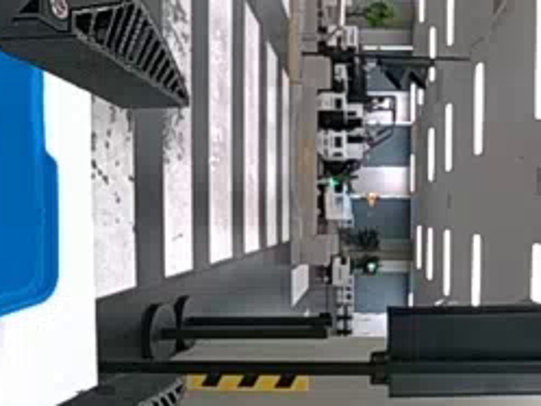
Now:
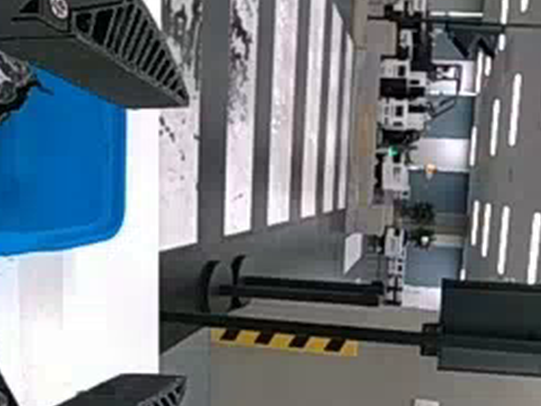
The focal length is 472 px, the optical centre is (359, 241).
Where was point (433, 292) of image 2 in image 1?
[382, 318]
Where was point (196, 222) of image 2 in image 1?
[135, 265]
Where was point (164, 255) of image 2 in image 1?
[101, 302]
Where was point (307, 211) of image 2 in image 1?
[251, 246]
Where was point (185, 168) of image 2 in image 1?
[121, 210]
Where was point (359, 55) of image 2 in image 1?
[295, 89]
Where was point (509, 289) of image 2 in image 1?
[450, 313]
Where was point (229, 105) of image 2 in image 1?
[164, 145]
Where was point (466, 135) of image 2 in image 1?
[404, 162]
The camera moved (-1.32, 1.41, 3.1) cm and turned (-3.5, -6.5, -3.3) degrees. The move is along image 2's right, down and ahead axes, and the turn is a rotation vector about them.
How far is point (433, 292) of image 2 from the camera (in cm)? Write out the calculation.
In image 1: (382, 318)
Lens distortion: small
Without the rotation = (382, 318) rotated by (3.5, 6.5, 3.3) degrees = (432, 292)
Parallax in x = 432 - 433 = -1 px, too small to triangulate
Depth ~ 1221.1 cm
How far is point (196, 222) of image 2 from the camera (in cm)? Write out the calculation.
In image 1: (135, 265)
Lens distortion: small
Without the rotation = (135, 265) rotated by (3.5, 6.5, 3.3) degrees = (197, 225)
Parallax in y = 225 - 222 = 3 px, too small to triangulate
Depth ~ 229.4 cm
